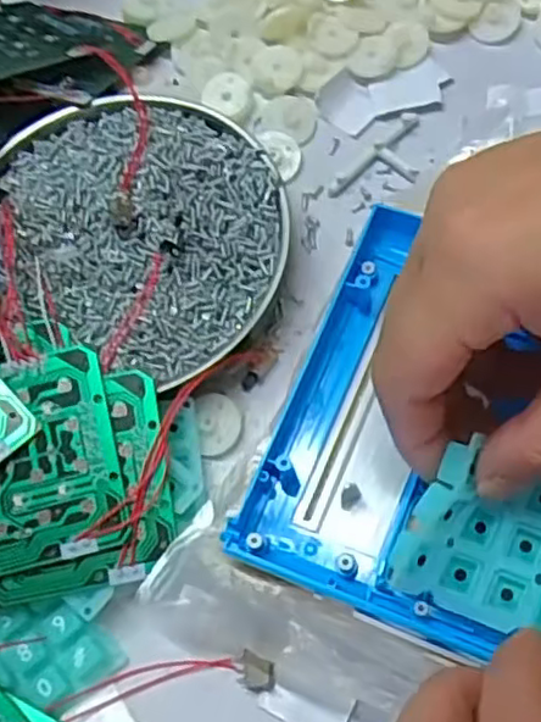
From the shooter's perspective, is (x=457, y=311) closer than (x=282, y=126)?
Yes

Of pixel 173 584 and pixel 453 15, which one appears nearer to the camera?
pixel 173 584

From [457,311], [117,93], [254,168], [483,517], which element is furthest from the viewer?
[117,93]

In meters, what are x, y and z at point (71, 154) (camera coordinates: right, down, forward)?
(-0.083, -0.086, 0.334)

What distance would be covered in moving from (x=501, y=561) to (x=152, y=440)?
0.122 m

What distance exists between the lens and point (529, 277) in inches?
6.81

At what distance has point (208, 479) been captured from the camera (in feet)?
0.962

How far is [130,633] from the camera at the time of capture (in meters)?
0.272

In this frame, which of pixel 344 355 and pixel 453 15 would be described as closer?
pixel 344 355

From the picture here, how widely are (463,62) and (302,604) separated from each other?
0.816 feet

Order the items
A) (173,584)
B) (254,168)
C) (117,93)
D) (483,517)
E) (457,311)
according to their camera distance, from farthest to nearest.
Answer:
(117,93)
(254,168)
(173,584)
(483,517)
(457,311)

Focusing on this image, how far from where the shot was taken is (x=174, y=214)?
0.312 meters

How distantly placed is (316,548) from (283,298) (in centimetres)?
11.2

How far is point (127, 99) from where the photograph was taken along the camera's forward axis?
13.43 inches

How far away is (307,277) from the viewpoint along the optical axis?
1.054 feet

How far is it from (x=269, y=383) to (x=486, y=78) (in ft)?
0.555

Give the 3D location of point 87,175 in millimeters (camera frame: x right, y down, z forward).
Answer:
(-73, -74, 321)

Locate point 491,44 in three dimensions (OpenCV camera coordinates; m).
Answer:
(0.100, -0.142, 0.357)

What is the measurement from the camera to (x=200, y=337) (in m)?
0.299

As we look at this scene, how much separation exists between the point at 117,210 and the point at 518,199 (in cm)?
17.9

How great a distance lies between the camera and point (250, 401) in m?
0.302

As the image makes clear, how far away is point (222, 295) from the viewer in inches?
12.05

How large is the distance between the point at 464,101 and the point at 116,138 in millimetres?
151
